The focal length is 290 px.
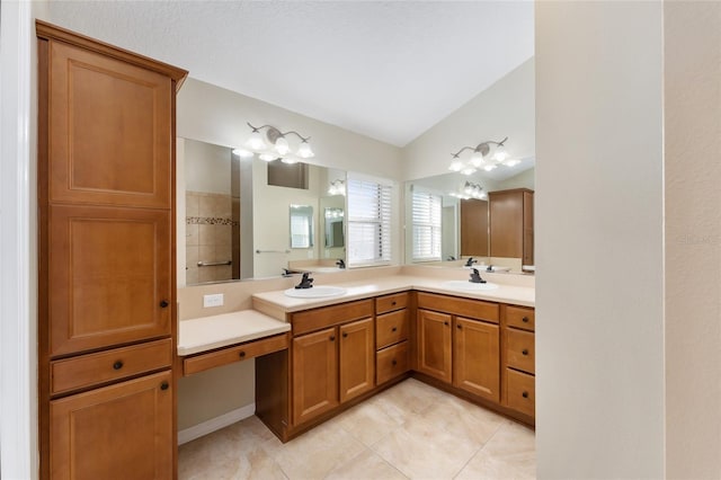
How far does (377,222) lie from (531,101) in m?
1.75

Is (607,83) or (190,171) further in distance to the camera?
(190,171)

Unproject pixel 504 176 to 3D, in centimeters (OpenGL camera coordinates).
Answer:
(132, 58, -265)

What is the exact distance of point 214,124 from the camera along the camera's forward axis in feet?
6.68

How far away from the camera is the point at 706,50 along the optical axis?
0.38 metres

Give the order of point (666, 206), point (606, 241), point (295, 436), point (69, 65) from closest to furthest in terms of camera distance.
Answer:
point (666, 206)
point (606, 241)
point (69, 65)
point (295, 436)

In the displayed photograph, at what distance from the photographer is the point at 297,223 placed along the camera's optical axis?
255 cm

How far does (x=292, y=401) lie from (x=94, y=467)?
0.94 metres

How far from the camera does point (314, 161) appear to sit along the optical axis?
2633 mm

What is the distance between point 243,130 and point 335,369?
190cm

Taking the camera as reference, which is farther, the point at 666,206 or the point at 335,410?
the point at 335,410

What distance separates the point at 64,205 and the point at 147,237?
30 centimetres

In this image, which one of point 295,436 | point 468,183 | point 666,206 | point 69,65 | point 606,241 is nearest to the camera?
point 666,206

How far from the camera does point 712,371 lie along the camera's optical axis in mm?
391

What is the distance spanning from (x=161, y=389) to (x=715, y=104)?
1.95 m

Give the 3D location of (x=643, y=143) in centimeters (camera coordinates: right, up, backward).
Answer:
(59, 20, -60)

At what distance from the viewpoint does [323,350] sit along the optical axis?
2020 mm

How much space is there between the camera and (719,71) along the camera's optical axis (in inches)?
14.7

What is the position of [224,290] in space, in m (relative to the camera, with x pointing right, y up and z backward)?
(-0.99, -0.37, -2.10)

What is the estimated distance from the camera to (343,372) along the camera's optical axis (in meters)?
2.12

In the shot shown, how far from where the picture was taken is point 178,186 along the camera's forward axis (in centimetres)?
191

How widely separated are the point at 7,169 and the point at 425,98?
8.61 feet
